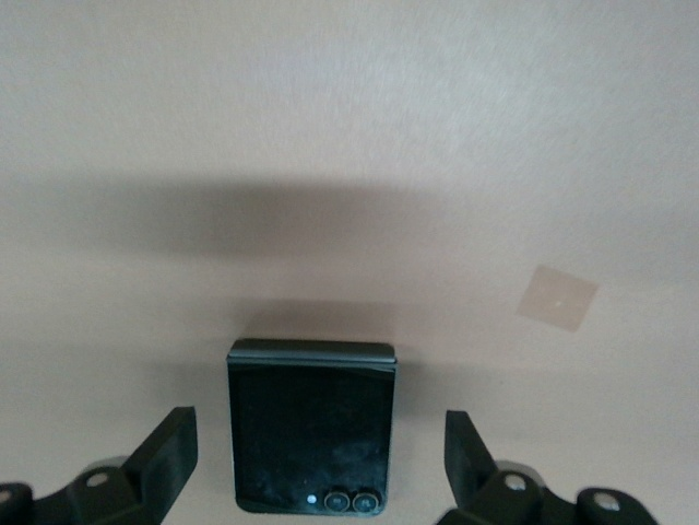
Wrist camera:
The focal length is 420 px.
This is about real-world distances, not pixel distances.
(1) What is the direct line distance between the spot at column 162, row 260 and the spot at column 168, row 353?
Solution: approx 4.4 cm
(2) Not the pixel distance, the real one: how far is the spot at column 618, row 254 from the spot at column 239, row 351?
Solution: I'd say 16.8 cm.
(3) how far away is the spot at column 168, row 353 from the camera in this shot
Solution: The spot at column 168, row 353 sits about 19.5 cm away.
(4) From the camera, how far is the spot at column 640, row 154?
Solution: Close to 17.2 cm.
